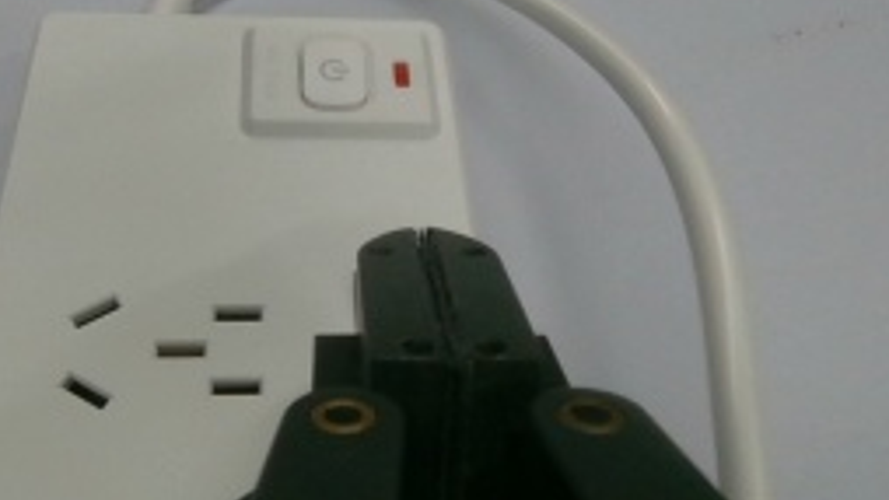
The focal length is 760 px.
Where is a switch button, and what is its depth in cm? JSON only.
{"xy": [334, 54], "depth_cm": 15.4}
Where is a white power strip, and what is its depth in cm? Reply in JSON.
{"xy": [236, 141], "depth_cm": 14.5}
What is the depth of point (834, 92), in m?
0.199
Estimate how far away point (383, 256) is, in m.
0.105
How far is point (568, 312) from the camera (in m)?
0.161
